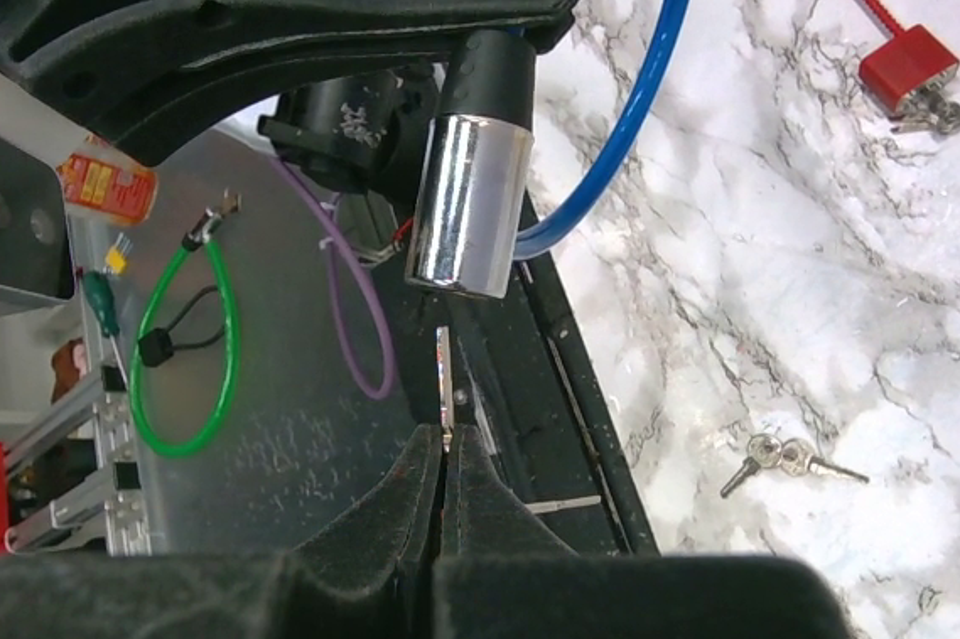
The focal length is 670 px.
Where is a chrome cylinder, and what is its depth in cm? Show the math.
Position in the image: (468, 211)
Opposite edges: (454, 290), (485, 119)
Apparent size = √((485 - 454)² + (290 - 119)²) = 174 px
Actual size ≈ 3.9 cm
Depth = focal length · actual size / apparent size = 670 · 3.9 / 174 = 15.0 cm
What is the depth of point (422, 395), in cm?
50.8
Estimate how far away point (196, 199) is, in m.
0.709
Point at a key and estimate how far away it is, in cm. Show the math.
Position in the image: (765, 447)
Opposite edges: (720, 495), (777, 438)
Apparent size = √((777 - 720)² + (495 - 438)²) = 81 px
Actual size ≈ 4.6 cm
Depth = focal length · actual size / apparent size = 670 · 4.6 / 81 = 38.0 cm
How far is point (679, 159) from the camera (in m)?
0.416
